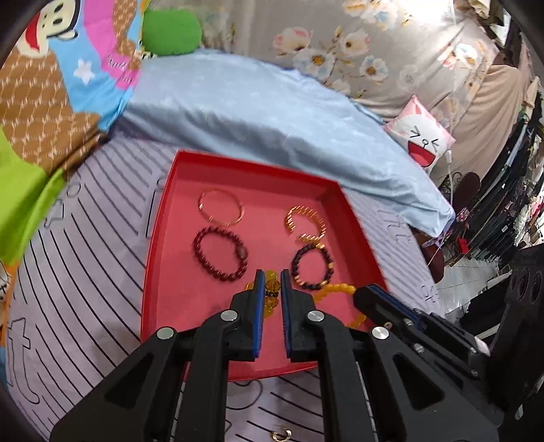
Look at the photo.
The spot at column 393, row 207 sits 55.9 cm from the camera.
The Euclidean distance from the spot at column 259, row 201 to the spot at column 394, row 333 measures 23.5 cm.
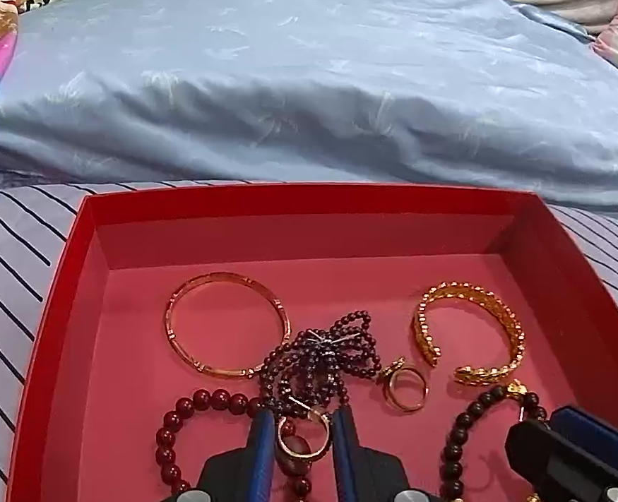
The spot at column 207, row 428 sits 15.8 cm from the camera.
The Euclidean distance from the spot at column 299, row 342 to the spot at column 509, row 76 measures 43.5 cm.
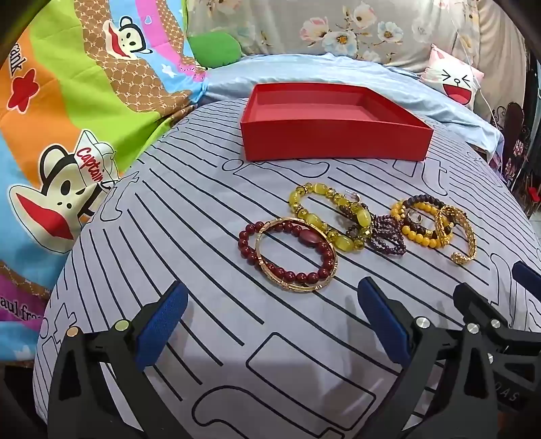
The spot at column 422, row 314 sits 10.4 cm from the camera.
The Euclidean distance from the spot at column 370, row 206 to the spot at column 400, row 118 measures 20.2 cm.
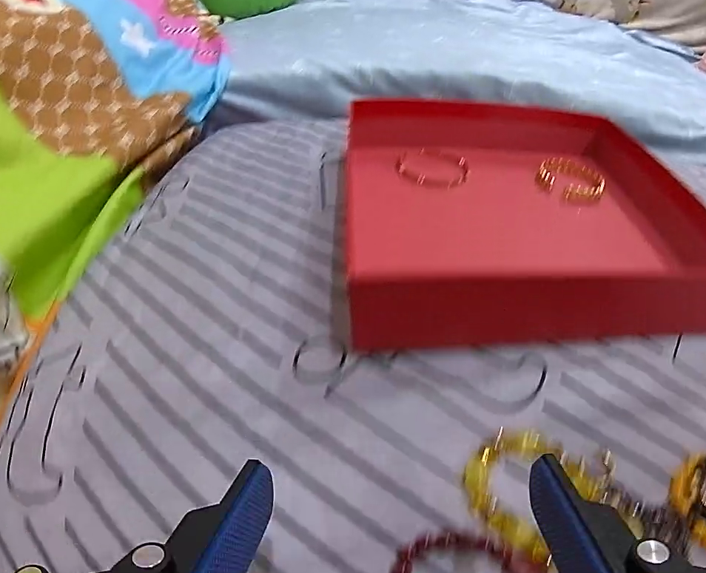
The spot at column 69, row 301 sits 26.1 cm from the camera.
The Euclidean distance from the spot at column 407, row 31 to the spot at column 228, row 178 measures 50.6 cm.
